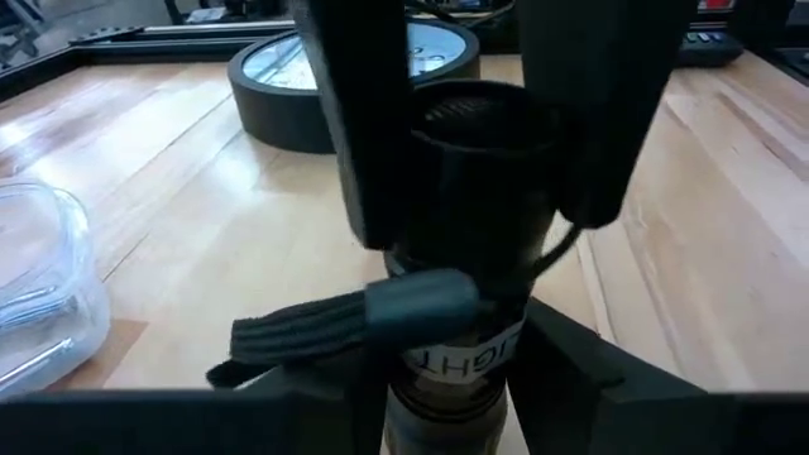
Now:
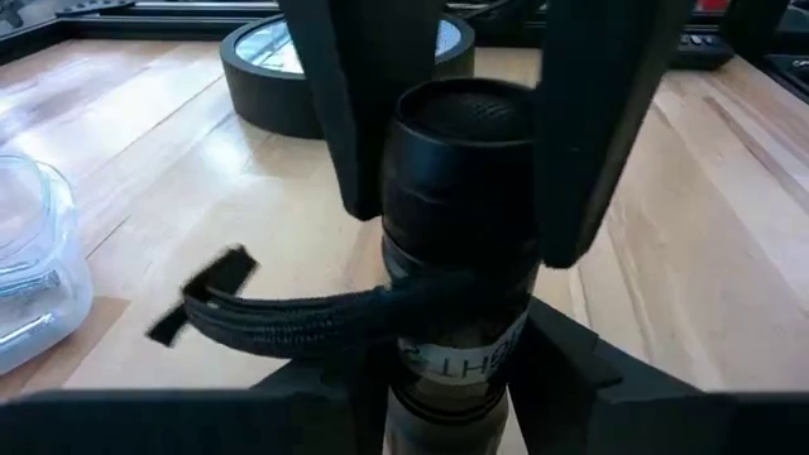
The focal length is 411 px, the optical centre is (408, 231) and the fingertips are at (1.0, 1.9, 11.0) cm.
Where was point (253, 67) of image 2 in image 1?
[260, 85]
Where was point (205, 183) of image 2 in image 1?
[217, 203]
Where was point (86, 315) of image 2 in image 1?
[105, 338]
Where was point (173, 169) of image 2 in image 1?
[186, 190]
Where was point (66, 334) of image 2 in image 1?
[85, 358]
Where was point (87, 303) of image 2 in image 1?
[105, 327]
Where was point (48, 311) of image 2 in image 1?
[68, 336]
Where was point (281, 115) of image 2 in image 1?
[291, 131]
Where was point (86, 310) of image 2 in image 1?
[104, 333]
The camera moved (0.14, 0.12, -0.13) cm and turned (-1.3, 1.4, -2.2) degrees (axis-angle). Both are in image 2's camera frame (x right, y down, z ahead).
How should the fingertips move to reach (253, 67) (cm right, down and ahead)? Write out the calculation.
Match in image 1: (260, 85)
Lens distortion: small
Corrected for the turn = (260, 85) rotated by (1.3, -1.4, 2.2) degrees = (253, 67)
Parallax in x = 253 - 253 = 0 px, too small to triangulate
Depth by eye ≈ 27.0 cm
Right of the camera ≈ -10.3 cm
Down from the camera ≈ -10.9 cm
Offset = (right, down, depth) - fingertips = (-10.3, -10.9, 27.0) - (1.0, 1.9, 11.0) = (-11.3, -12.8, 16.0) cm
Between the fingers? no
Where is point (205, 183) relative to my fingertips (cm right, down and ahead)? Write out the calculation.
Match in image 1: (217, 203)
Lens distortion: small
Corrected for the turn = (217, 203) rotated by (1.3, -1.4, 2.2) degrees = (206, 186)
Parallax in y = 186 - 183 = 3 px, too small to triangulate
Depth by eye ≈ 23.2 cm
Right of the camera = (x - centre x) · depth / focal length = (205 - 408) · 23.2 / 411 = -11.5 cm
Down from the camera = (y - centre y) · depth / focal length = (183 - 231) · 23.2 / 411 = -2.7 cm
Offset = (right, down, depth) - fingertips = (-11.5, -2.7, 23.2) - (1.0, 1.9, 11.0) = (-12.5, -4.6, 12.2) cm
Between the fingers? no
